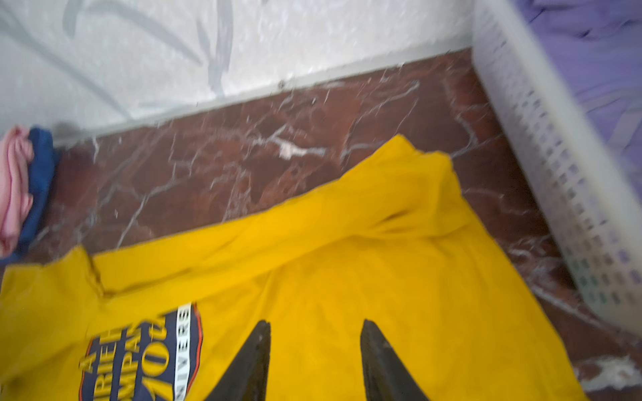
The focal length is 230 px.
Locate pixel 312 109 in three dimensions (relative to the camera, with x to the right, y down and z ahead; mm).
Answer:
(0, -122, 318)

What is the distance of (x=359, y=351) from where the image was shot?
205 millimetres

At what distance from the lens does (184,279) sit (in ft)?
0.889

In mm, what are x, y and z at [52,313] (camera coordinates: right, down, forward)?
(-339, 136, 294)

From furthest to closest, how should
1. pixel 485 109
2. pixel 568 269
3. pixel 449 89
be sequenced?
pixel 449 89
pixel 485 109
pixel 568 269

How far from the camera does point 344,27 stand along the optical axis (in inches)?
12.30

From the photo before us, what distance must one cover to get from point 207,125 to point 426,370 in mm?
400

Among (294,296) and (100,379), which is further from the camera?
(100,379)

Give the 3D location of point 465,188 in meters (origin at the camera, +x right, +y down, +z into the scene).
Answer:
(0.156, -0.013, 0.231)

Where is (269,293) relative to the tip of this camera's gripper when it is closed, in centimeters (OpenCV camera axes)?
(-4.6, 4.2, 14.9)

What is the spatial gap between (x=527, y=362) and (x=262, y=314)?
227 mm

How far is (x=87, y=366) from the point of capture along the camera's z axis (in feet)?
0.878

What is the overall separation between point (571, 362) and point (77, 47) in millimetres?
648

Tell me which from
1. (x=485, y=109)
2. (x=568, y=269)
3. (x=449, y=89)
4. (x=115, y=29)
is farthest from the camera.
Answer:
(x=115, y=29)

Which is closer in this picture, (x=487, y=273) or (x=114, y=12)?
(x=487, y=273)

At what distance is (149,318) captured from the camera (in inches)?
10.56

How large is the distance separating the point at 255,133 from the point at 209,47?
13.8cm

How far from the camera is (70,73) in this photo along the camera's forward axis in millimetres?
365

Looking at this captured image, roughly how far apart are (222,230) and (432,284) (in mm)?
238

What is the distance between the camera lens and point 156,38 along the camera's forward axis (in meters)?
0.321

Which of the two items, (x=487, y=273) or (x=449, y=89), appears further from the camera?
(x=449, y=89)

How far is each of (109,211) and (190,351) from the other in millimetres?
252

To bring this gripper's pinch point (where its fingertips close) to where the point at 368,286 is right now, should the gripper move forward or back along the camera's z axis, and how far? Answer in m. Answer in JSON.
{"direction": "forward", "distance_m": 0.127}

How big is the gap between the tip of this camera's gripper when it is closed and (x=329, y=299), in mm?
139

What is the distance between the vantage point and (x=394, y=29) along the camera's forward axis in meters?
0.315

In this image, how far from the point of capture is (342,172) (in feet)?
0.895

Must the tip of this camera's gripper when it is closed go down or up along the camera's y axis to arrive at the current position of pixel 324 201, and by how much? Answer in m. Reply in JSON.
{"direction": "up", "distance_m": 0.051}
